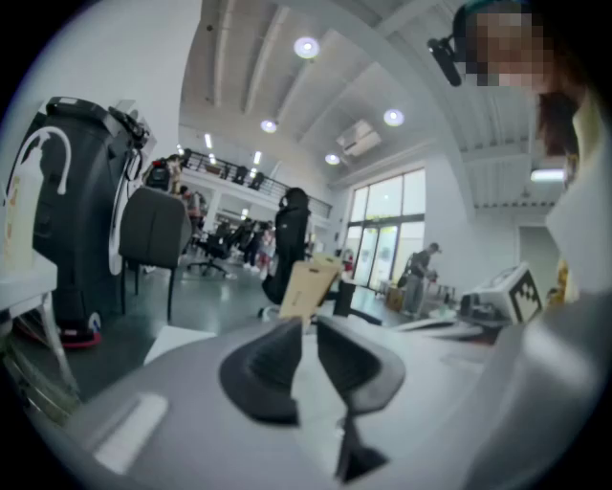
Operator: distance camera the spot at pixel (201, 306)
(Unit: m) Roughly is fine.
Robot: 1.1 meters
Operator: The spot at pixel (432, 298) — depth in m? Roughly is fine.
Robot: 2.4 meters
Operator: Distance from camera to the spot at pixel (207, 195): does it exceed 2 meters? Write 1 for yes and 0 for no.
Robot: 1
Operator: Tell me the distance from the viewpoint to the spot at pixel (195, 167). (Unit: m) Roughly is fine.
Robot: 4.2 meters
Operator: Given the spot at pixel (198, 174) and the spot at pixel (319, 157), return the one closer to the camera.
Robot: the spot at pixel (198, 174)
